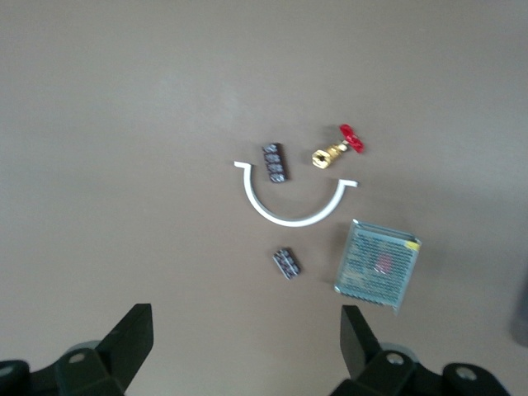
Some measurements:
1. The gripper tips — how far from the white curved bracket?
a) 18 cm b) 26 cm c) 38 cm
c
